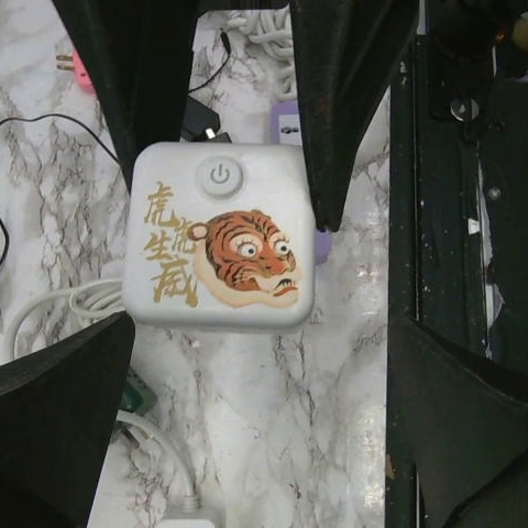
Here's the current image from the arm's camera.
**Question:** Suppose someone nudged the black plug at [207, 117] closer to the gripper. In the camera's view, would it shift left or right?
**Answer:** right

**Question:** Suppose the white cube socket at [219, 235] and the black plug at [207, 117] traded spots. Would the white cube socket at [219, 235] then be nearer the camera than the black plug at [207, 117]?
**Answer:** no

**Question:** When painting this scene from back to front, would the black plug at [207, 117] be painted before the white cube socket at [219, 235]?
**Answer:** yes

